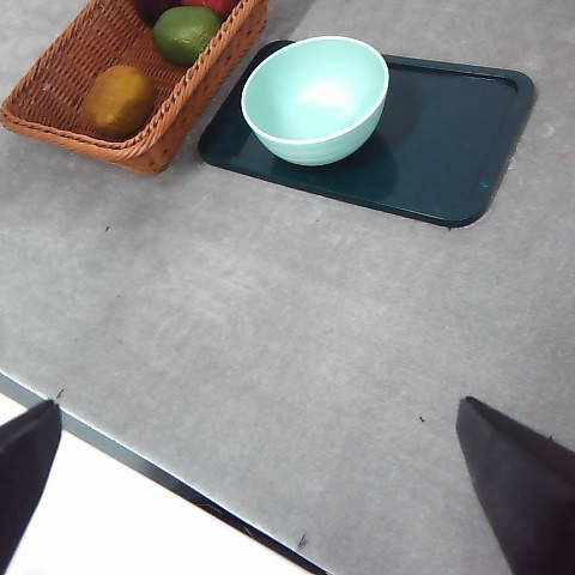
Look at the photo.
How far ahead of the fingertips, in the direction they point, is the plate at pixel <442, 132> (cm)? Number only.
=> 36.4
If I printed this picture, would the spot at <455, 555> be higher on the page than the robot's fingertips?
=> no
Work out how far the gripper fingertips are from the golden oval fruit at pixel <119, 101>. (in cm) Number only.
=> 44.3
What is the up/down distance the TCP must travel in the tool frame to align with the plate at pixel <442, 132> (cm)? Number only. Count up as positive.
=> +2.8
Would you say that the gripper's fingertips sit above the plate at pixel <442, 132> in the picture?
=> no
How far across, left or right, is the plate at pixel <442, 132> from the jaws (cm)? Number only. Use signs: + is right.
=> +15.3
